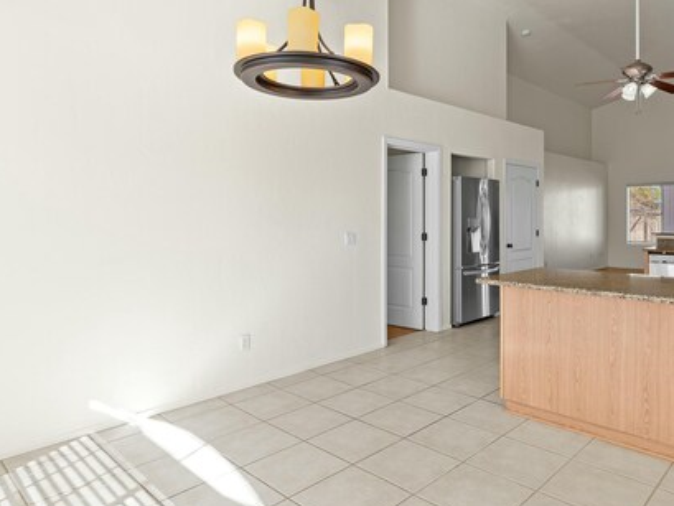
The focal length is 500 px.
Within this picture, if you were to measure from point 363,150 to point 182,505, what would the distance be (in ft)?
10.2

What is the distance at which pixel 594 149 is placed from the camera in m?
10.6

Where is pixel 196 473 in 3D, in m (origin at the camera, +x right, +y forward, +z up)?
(-0.69, 2.73, -1.11)

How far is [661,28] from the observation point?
19.6 ft

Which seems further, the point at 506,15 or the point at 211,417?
the point at 506,15

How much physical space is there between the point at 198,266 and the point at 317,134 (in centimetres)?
146

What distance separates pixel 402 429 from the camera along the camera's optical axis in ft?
10.2

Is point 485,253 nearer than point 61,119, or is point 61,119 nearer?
point 61,119

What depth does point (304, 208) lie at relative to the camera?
13.7 feet

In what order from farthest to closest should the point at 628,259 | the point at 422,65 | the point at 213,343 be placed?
the point at 628,259 > the point at 422,65 > the point at 213,343

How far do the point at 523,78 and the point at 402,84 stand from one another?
4.58 meters

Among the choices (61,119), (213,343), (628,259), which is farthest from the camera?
(628,259)

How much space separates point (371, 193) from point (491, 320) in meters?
2.46

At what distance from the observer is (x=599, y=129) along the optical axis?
10517 mm

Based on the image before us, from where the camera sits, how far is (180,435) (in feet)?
10.4

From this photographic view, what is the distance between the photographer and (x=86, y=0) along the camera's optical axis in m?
3.08

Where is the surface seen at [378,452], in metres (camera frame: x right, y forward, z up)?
(0.24, 2.84, -1.09)

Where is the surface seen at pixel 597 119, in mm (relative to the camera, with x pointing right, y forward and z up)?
(5812, 10542, 2975)

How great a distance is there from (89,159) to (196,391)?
170 cm

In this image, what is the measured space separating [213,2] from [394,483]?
3.29 meters

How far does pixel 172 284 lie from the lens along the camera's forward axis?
353 centimetres

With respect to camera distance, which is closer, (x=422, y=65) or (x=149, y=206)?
(x=149, y=206)

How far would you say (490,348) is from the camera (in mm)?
4796
